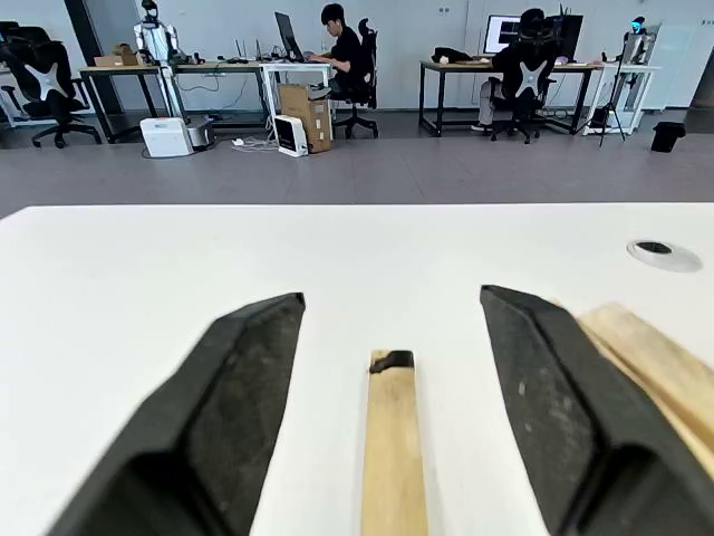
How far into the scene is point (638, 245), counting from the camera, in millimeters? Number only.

390

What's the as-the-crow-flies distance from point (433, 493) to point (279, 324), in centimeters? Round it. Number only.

14

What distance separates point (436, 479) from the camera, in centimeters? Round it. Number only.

18

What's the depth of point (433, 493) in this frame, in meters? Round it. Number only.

0.17

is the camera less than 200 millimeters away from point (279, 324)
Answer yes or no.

yes

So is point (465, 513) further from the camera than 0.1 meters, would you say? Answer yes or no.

yes

